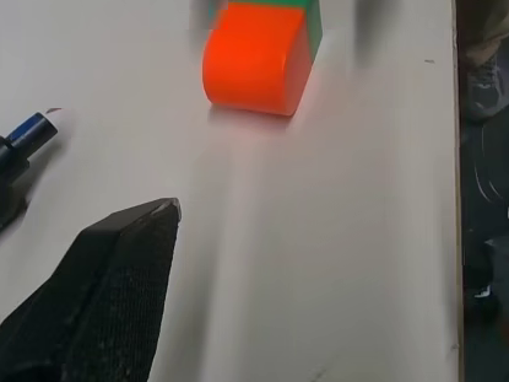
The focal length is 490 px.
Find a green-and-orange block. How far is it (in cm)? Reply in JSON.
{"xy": [264, 41], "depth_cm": 16.8}
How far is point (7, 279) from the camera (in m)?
0.165
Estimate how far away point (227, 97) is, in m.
0.177
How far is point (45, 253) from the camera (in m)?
0.169
